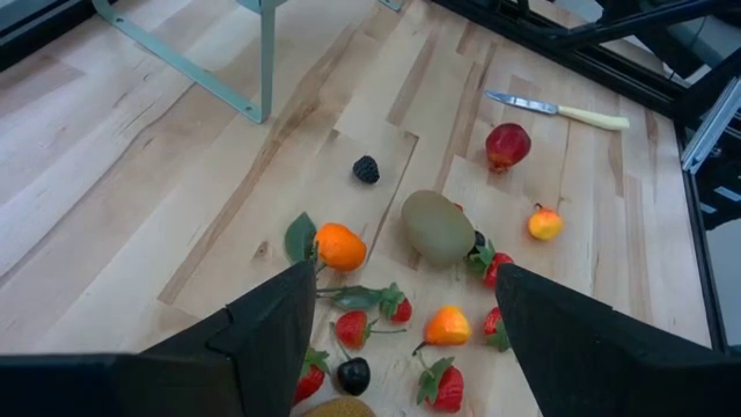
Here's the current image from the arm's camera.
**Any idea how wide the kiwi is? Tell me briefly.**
Just about 7.1 cm.

